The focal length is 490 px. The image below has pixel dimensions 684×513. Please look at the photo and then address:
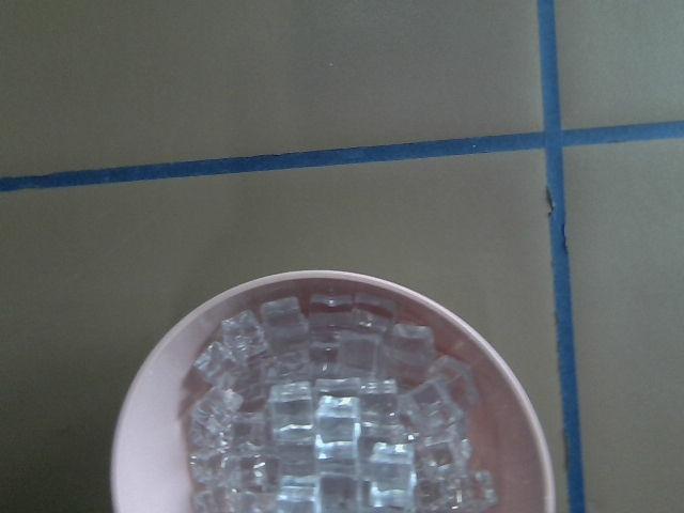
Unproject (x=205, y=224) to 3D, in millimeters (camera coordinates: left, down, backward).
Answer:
(92, -20, -329)

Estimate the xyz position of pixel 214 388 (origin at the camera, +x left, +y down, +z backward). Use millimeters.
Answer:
(72, 75, -277)

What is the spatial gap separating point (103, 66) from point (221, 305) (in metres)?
0.21

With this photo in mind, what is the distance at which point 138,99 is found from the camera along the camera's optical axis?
332 millimetres

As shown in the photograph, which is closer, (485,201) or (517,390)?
(517,390)

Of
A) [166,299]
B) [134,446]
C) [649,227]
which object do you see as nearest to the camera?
[134,446]

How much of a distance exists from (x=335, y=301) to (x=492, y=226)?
116 millimetres

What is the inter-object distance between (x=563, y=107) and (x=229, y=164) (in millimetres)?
215

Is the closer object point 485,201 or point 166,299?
point 485,201

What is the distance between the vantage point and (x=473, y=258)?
0.31m

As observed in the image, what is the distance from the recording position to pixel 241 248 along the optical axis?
1.074ft

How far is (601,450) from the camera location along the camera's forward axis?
1.008 ft

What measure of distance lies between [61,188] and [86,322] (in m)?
0.09

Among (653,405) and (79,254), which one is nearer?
(653,405)

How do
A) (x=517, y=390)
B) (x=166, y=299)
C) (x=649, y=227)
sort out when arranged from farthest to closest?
1. (x=166, y=299)
2. (x=649, y=227)
3. (x=517, y=390)

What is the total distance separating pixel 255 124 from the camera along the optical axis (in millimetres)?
325

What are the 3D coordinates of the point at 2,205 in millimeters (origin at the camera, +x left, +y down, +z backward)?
(237, -34, -343)

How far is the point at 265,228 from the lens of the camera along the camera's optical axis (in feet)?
1.07

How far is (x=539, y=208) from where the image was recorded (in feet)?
1.01

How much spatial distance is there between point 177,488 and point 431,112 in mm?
269

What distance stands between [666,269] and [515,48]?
0.540 ft

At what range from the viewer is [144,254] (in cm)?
33.4

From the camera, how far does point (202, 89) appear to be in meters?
0.33
